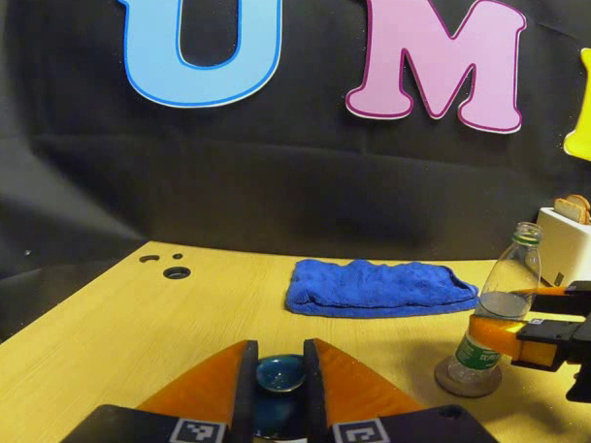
Question: I need to know which of the point at <132, 127> and the point at <418, 27> is farther from the camera.
Answer: the point at <132, 127>

Question: What's the camera depth reading for the point at <380, 122>?
Answer: 506 millimetres

Question: How far apart, point to point, are the point at <157, 88> and the point at <145, 360>?
Answer: 498 millimetres

Question: what is distance between the point at <418, 27> and the point at <380, 122>
Answer: 213 millimetres

Question: What distance separates the point at <64, 147> from the camera?
Answer: 549 millimetres

Question: Which one's nearer, the point at <351, 273> or the point at <145, 360>?
Answer: the point at <145, 360>

Question: In this picture, how far from the camera is the point at <157, 88>?
Answer: 475 millimetres

Question: What's the distance between the point at <64, 147> and the point at <132, 127>?
Answer: 203 millimetres

